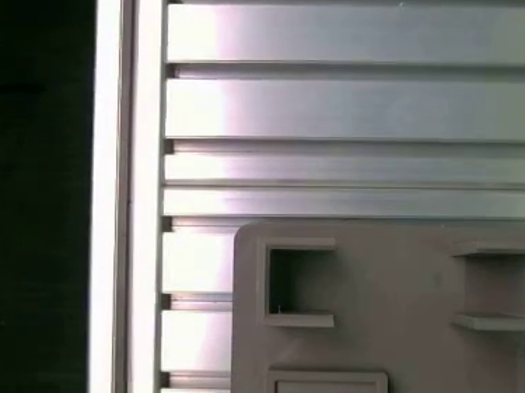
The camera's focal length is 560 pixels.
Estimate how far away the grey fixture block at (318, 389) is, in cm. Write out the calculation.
Physical span ≈ 5.7 cm
Endpoints: (266, 388), (386, 391)
Span in pixels = √((386 − 266)² + (391 − 388)²) = 120 px
Depth = focal length × physical span / span in pixels = 560 × 5.7 / 120 = 26.6 cm
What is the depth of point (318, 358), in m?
0.275
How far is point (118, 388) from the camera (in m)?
0.285
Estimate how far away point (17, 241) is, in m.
1.170
